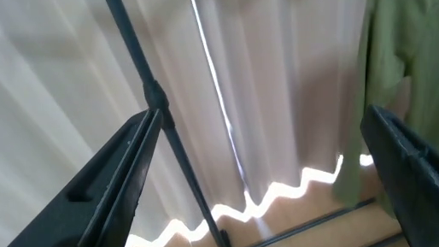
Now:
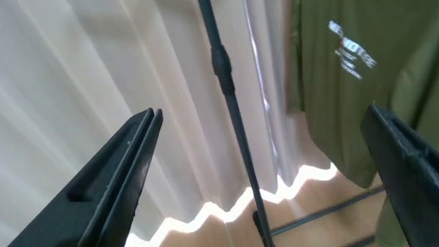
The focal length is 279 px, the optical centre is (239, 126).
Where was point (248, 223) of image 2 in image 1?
[213, 243]
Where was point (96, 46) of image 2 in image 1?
[35, 67]
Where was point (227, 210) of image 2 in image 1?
[193, 229]
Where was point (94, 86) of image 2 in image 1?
[35, 108]
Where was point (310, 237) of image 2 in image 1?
out of view
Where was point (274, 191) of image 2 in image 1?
[242, 210]
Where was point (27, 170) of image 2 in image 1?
out of view
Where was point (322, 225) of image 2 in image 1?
[288, 246]
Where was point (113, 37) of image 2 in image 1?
[53, 58]
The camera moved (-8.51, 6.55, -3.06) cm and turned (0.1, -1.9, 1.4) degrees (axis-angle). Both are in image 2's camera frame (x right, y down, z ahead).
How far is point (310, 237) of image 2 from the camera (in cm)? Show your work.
In image 1: out of view, so can't triangulate
Estimated depth ≈ 100.3 cm
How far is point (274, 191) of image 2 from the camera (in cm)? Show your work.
In image 1: (242, 210)
Lens distortion: small
Corrected for the turn = (242, 210) rotated by (-0.1, 1.9, -1.4) degrees = (253, 210)
Parallax in x = 253 − 274 = -21 px
Pixels from centre = 253 − 239 = 14 px
Depth = (focal length × move right − pixels from centre × move ahead) / parallax = (279 × (-8.51) − 14 × (-3.06)) / (-21) = (-2374.29 − (-42.84)) / (-21) = -2331.45 / (-21) = 111.0 cm
